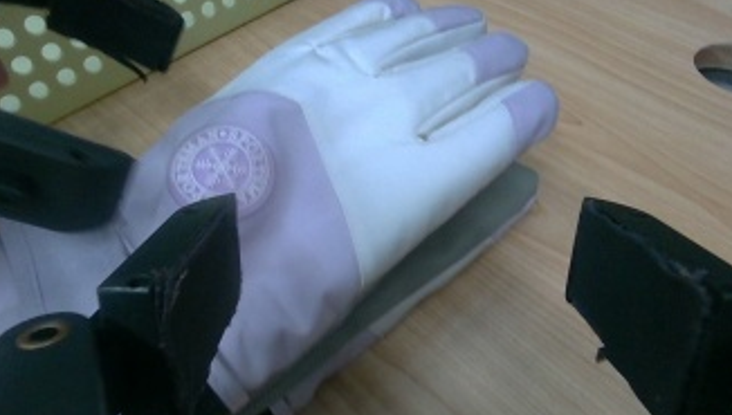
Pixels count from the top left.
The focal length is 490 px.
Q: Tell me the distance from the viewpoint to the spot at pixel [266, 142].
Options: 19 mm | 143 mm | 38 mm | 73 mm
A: 143 mm
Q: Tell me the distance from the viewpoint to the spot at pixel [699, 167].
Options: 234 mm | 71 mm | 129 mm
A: 234 mm
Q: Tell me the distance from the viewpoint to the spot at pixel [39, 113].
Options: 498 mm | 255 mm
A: 255 mm
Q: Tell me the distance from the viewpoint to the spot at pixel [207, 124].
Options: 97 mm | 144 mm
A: 144 mm
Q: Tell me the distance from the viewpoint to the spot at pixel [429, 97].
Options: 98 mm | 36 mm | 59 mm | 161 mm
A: 161 mm
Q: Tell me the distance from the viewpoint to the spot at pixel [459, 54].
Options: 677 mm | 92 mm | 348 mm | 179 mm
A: 179 mm
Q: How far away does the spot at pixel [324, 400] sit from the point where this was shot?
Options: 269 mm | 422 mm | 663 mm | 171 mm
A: 171 mm
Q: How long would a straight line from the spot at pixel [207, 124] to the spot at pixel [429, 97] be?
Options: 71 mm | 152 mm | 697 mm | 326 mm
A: 71 mm
